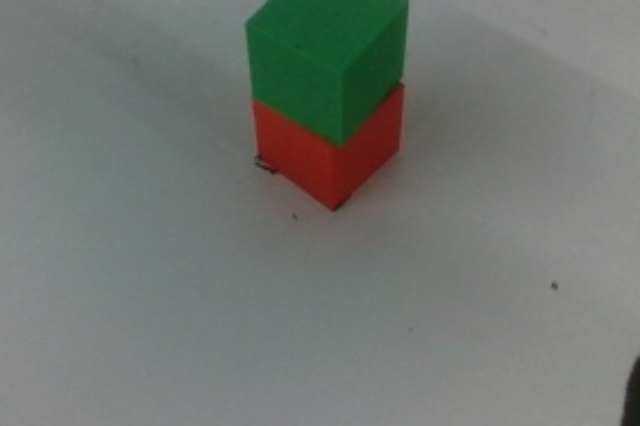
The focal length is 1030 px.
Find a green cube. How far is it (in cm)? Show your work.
Pixel: (327, 28)
Edge pixels: (259, 11), (394, 85)
Size in the image = √((394 − 259)² + (85 − 11)²) = 154 px
True size ≈ 6.8 cm
Depth = focal length × true size ÷ size in the image = 1030 × 6.8 ÷ 154 = 45.5 cm
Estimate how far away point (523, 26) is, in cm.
54.4
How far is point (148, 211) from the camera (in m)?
0.492
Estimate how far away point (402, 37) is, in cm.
43.3
